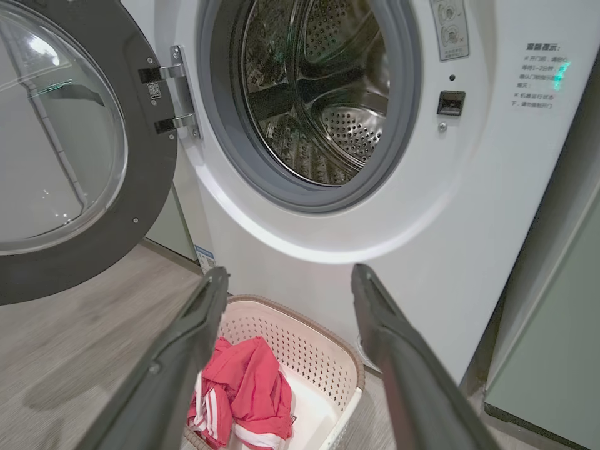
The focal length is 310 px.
Estimate, in the real 3D scene, the distance from the spot at pixel 41,22 to the spot at pixel 185,94. In centimetres, please. Just the number. 20.2
Which of the two, the spot at pixel 407,19 or the spot at pixel 185,94, is further from the camera? spot at pixel 185,94
From the spot at pixel 97,297, how far is the spot at pixel 262,125? In centimetres, please. Just the number. 66.0
If I'm looking through this camera, how far away is the spot at pixel 41,22? In centimetres, please. Just the number. 32.2
When you look at this picture and think about how far things are from the camera, which would you say is nearer, the spot at pixel 380,417 or the spot at pixel 97,297? spot at pixel 380,417
what is distance of the spot at pixel 262,125 to the camera
In centimetres, please. Just the number. 57.3
